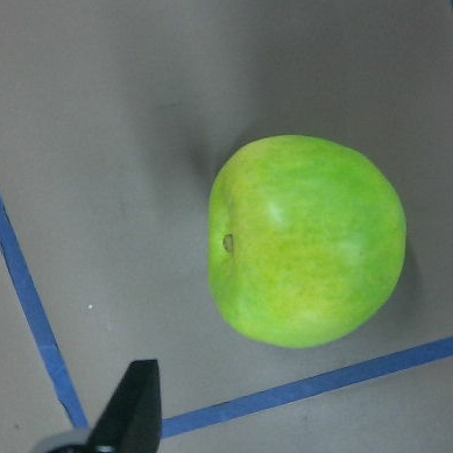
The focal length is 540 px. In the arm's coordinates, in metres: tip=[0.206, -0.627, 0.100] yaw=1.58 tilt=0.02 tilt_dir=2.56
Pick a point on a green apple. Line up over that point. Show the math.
Green apple: pixel (308, 219)
Going straight down, the gripper lands at: (314, 333)
Error right in the picture ~ -0.002 m
Error up in the picture ~ 0.040 m
Picture right, in the arm's axes = (cos(yaw), sin(yaw)) = (cos(1.58), sin(1.58)) = (-0.009, 1.000)
Picture up, in the arm's axes = (-sin(yaw), cos(yaw)) = (-1.000, -0.009)
Move = error right * picture right + error up * picture up = -0.002 * (-0.009, 1.000) + 0.040 * (-1.000, -0.009) = (-0.040, -0.002) m
Target = tip + move = (0.206, -0.627) + (-0.040, -0.002) = (0.166, -0.629) m
Distance to move = sqrt((-0.040)**2 + (-0.002)**2) = 0.040 m
Already lined up (within 0.02 m)? 0.040 >= 0.02, so no
